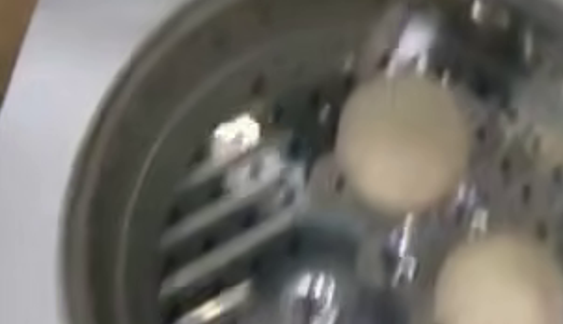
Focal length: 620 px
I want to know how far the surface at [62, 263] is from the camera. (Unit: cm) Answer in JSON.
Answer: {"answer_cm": 27.6}
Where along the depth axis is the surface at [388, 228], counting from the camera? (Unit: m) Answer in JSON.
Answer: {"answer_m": 0.350}
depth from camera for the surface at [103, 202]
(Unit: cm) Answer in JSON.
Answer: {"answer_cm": 30.7}
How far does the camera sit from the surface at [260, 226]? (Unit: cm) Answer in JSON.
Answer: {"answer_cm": 35.2}
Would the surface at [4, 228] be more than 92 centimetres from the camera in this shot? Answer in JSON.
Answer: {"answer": false}
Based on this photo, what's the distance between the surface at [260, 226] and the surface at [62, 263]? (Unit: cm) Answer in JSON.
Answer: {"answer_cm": 10.9}
